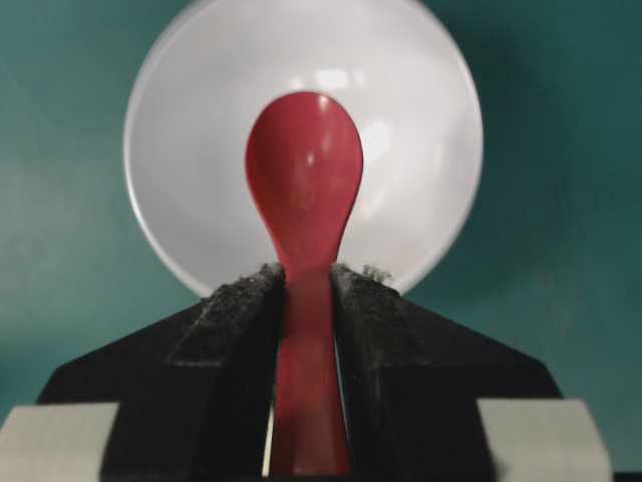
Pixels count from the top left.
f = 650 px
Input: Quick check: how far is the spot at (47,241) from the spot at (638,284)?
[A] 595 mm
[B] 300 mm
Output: B
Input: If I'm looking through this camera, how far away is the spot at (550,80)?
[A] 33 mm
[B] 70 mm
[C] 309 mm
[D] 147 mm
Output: C
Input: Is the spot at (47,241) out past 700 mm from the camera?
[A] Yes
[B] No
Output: B
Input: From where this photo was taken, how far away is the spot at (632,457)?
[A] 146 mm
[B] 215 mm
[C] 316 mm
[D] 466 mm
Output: C
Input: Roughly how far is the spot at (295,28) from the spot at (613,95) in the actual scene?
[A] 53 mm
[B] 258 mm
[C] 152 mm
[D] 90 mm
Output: C
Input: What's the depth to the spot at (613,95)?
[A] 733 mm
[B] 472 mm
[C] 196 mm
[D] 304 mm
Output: D
